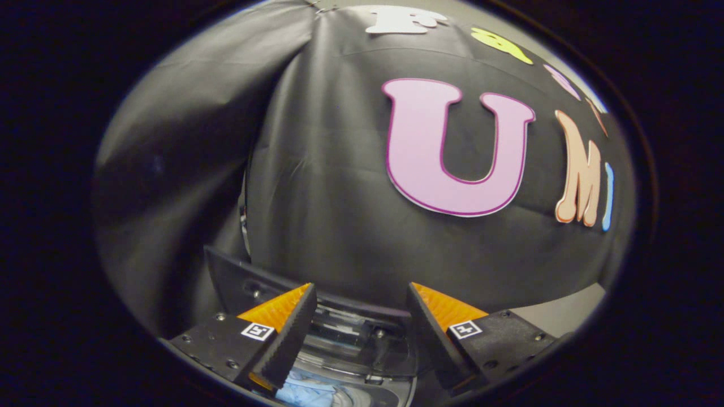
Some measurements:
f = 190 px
Checking: how far is the point at [469, 149] from my camera right now?
Answer: 24.8 centimetres
Tell me how far it is between the point at [485, 96] and the point at [340, 274].
Answer: 45.9 centimetres
Give me the depth of the point at [416, 246].
Answer: 28.0 centimetres
distance from camera to the point at [223, 173]?
Answer: 25.2 centimetres
In three-dimensional space, how far apart are the point at [223, 173] and the point at [416, 246]?
Answer: 36.4 centimetres
Camera distance of the point at [233, 221]?
Answer: 28.4 centimetres
Would you say the point at [340, 274] lies more than 10 centimetres from where the camera is?
Answer: Yes
Compute the depth of the point at [291, 257] in camera coordinates.
Answer: 30.0 centimetres
